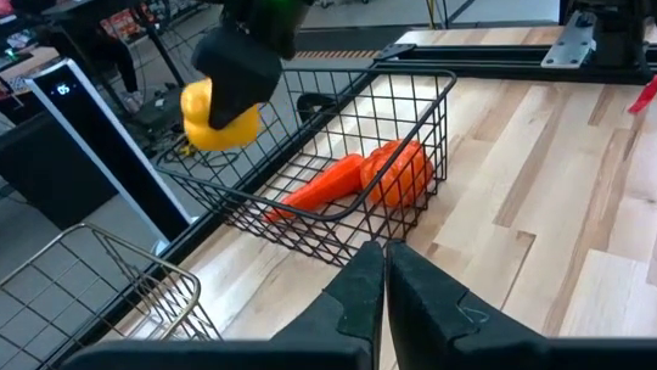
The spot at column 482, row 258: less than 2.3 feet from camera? yes
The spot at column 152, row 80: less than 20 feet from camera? yes
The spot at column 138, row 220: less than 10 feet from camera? yes
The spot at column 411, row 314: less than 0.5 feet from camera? yes
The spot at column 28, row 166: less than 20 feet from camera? yes
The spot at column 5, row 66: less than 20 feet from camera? yes
